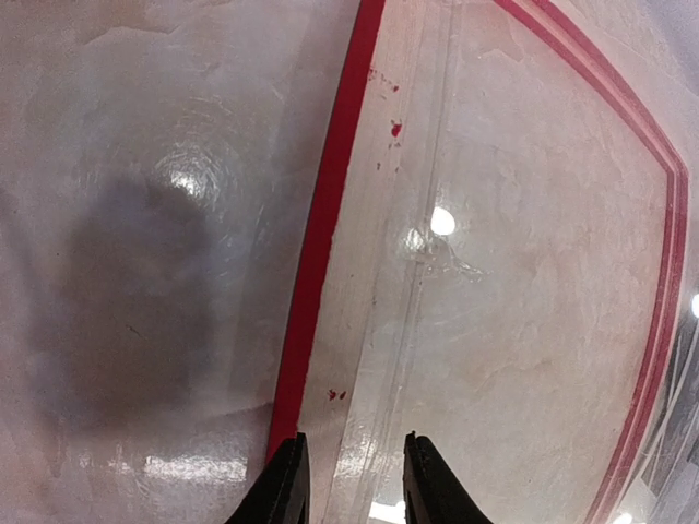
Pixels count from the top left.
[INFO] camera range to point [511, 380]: 16.6 centimetres
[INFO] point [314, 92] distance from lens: 11.1 centimetres
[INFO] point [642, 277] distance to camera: 23.6 centimetres
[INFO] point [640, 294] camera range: 23.6 centimetres
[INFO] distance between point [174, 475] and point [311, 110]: 12.2 centimetres
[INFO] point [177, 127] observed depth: 9.4 centimetres
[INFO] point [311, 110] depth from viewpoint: 11.1 centimetres
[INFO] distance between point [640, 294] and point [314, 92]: 27.5 centimetres
